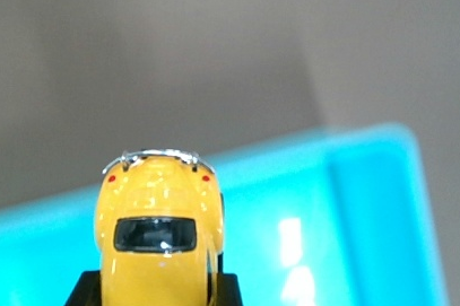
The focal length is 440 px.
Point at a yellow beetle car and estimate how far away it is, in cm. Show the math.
Location: (158, 216)
Endpoints: (101, 278), (215, 278)
Apparent size = 215 - 101 = 114 px
Actual size ≈ 3.9 cm
Depth = focal length · actual size / apparent size = 440 · 3.9 / 114 = 15.1 cm
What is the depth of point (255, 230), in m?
0.32
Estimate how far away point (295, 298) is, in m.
0.33
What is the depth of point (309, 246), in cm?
32.6
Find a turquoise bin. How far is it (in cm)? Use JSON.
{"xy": [331, 253], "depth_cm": 32.7}
